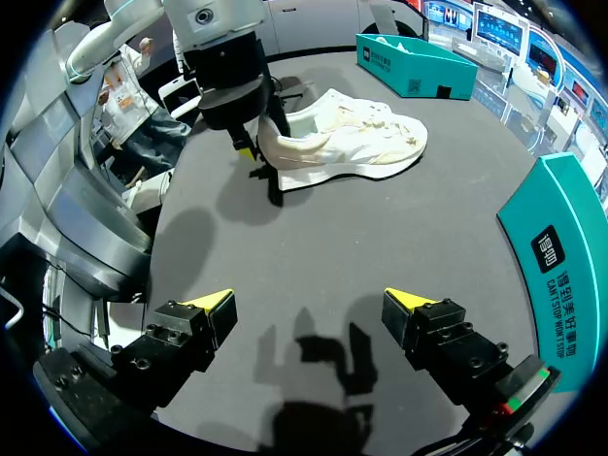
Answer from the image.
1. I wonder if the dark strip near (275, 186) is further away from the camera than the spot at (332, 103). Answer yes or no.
yes
